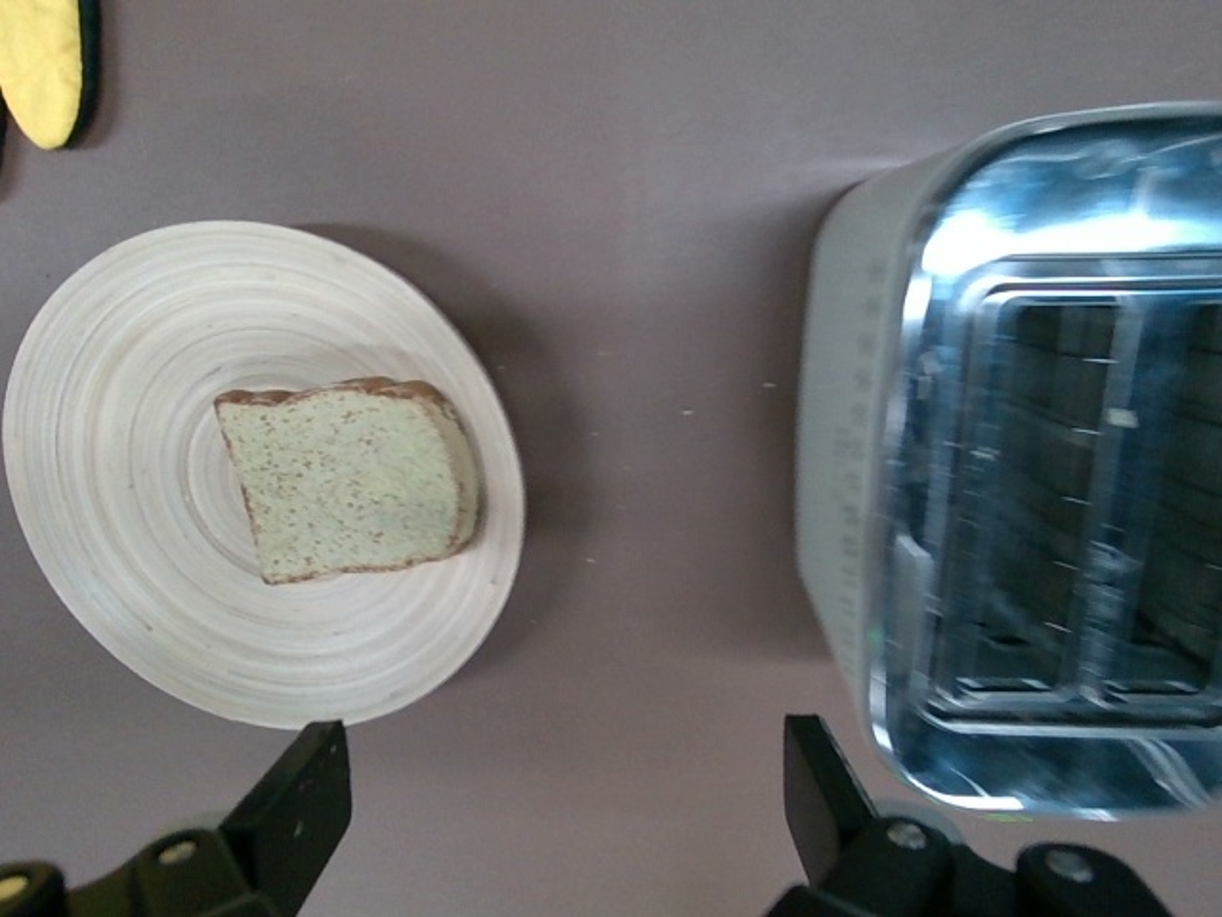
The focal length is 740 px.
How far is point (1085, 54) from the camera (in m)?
0.36
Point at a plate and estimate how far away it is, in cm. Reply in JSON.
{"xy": [113, 438], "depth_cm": 43.4}
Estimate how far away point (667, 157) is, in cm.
39.3
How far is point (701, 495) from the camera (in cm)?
44.1
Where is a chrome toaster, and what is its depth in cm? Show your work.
Position in the image: (1032, 459)
Edge pixels: (1008, 125), (1008, 812)
Size in pixels = 812 − 125 = 687 px
Actual size ≈ 24.3 cm
Distance from the camera = focal length × actual size ÷ size in pixels = 740 × 24.3 ÷ 687 = 26.2 cm
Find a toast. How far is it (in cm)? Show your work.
Position in the image: (346, 478)
Edge pixels: (340, 383), (362, 572)
Size in pixels = √((362 − 340)² + (572 − 383)²) = 190 px
Actual size ≈ 11.1 cm
Distance from the camera = focal length × actual size ÷ size in pixels = 740 × 11.1 ÷ 190 = 43.2 cm
